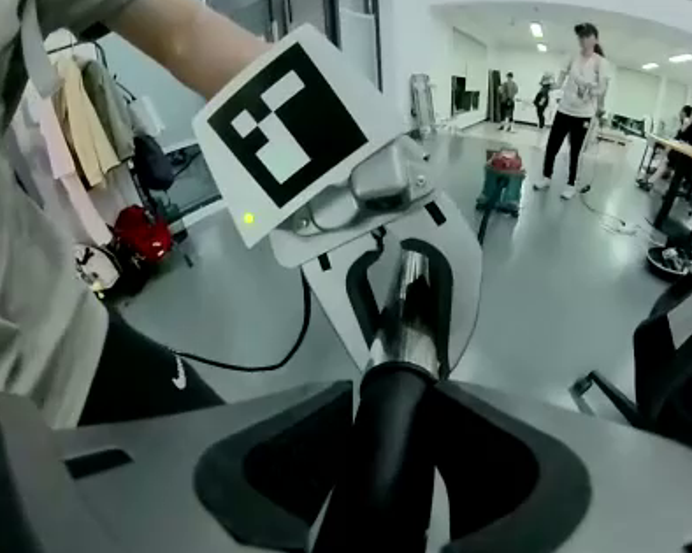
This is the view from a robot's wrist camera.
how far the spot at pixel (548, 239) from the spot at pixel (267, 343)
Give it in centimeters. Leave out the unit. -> 184.7
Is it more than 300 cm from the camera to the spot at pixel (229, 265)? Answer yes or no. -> No.
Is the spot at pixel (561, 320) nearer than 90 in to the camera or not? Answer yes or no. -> Yes.
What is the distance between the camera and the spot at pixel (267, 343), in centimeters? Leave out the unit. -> 120.5
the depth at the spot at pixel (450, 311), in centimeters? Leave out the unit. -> 14.6
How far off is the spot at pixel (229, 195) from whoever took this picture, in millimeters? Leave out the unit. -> 117
